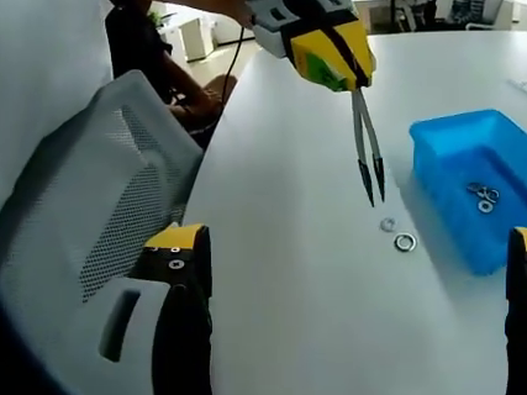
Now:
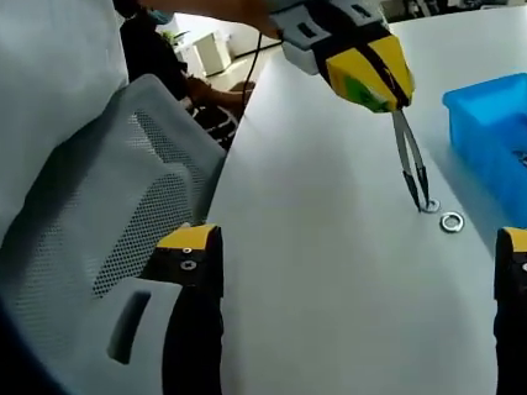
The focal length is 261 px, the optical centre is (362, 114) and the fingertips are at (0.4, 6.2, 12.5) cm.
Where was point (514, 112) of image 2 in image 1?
[476, 145]
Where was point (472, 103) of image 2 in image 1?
[436, 134]
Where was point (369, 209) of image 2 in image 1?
[331, 221]
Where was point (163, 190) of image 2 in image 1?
[142, 186]
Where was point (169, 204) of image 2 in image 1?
[148, 199]
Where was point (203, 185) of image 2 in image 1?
[179, 182]
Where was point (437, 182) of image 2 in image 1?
[396, 201]
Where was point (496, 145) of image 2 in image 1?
[453, 175]
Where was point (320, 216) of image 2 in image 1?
[287, 223]
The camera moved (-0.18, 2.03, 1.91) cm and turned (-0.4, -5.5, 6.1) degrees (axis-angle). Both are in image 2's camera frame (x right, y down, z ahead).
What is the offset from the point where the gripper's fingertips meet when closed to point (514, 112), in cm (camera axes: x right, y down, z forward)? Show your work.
In image 1: (476, 145)
Lens distortion: too large to triangulate
Depth ≈ 26.6 cm
Right of the camera ≈ 17.6 cm
Down from the camera ≈ -0.1 cm
Offset = (right, down, depth) - fingertips = (17.6, -0.1, 26.6) - (0.4, 6.2, 12.5) = (17.2, -6.3, 14.1) cm
Between the fingers? no
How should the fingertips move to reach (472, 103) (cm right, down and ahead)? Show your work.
In image 1: (436, 134)
Lens distortion: too large to triangulate
Depth ≈ 25.0 cm
Right of the camera ≈ 11.2 cm
Down from the camera ≈ -1.1 cm
Offset = (right, down, depth) - fingertips = (11.2, -1.1, 25.0) - (0.4, 6.2, 12.5) = (10.8, -7.3, 12.5) cm
Between the fingers? no
